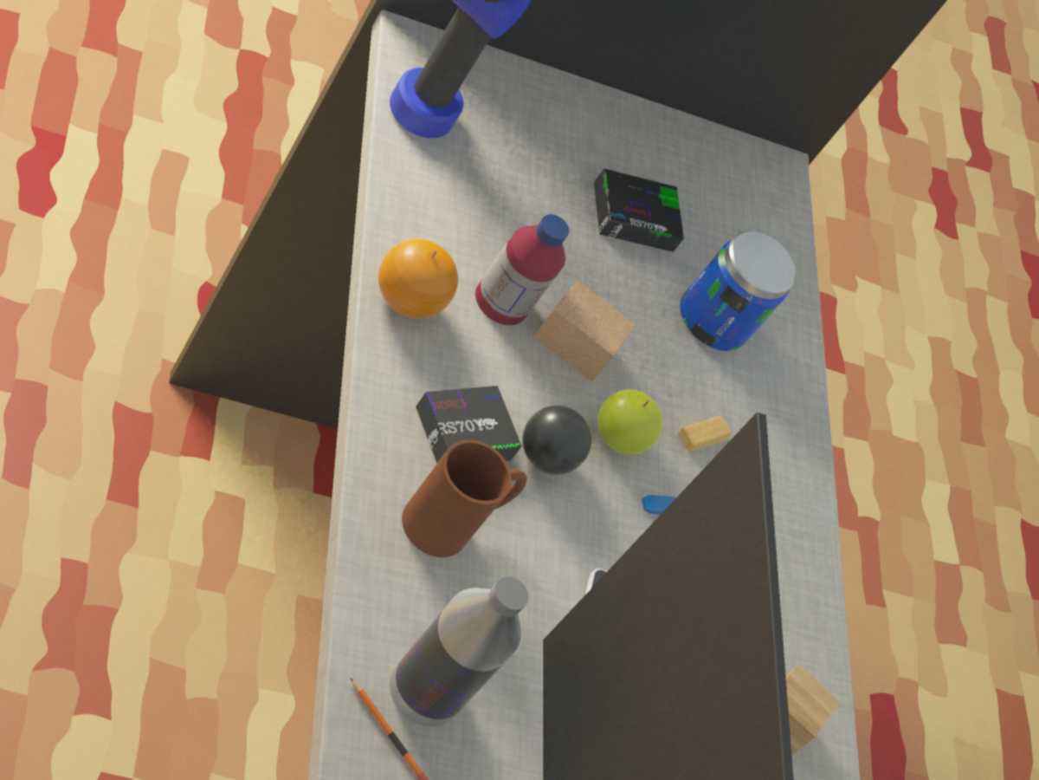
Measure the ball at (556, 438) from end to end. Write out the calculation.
Real size ≈ 6.6 cm
Endpoints: (556, 405), (556, 474)
Size in the image = 474 - 405 = 69 px
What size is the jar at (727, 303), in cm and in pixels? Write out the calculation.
Real size ≈ 13.0 cm
Endpoints: (698, 339), (778, 242)
Size in the image = sqrt((778 - 698)^2 + (339 - 242)^2) = 126 px
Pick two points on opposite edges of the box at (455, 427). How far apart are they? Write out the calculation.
Real size ≈ 8.6 cm
Endpoints: (424, 430), (512, 422)
Size in the image = sqrt((512 - 424)^2 + (430 - 422)^2) = 88 px
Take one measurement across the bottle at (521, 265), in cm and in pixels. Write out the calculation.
Real size ≈ 5.7 cm
Endpoints: (501, 251), (549, 285)
Size in the image = sqrt((549 - 501)^2 + (285 - 251)^2) = 59 px
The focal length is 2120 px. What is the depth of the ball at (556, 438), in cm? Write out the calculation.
Distance from the camera = focal length * real size / size in the image = 2120 * 6.6 / 69 = 202.8 cm
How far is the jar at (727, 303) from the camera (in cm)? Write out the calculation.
Distance from the camera = focal length * real size / size in the image = 2120 * 13.0 / 126 = 218.7 cm
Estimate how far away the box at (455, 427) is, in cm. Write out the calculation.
Distance from the camera = focal length * real size / size in the image = 2120 * 8.6 / 88 = 207.2 cm
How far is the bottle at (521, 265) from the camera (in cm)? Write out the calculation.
Distance from the camera = focal length * real size / size in the image = 2120 * 5.7 / 59 = 204.8 cm
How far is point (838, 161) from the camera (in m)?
3.730
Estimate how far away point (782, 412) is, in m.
2.230
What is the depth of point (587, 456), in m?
2.028
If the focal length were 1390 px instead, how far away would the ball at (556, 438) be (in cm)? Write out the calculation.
Distance from the camera = focal length * real size / size in the image = 1390 * 6.6 / 69 = 133.0 cm
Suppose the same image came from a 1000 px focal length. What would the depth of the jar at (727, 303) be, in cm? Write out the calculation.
Distance from the camera = focal length * real size / size in the image = 1000 * 13.0 / 126 = 103.2 cm
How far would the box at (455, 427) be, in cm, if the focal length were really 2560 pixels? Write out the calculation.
Distance from the camera = focal length * real size / size in the image = 2560 * 8.6 / 88 = 250.2 cm
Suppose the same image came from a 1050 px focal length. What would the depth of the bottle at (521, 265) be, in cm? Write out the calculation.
Distance from the camera = focal length * real size / size in the image = 1050 * 5.7 / 59 = 101.4 cm
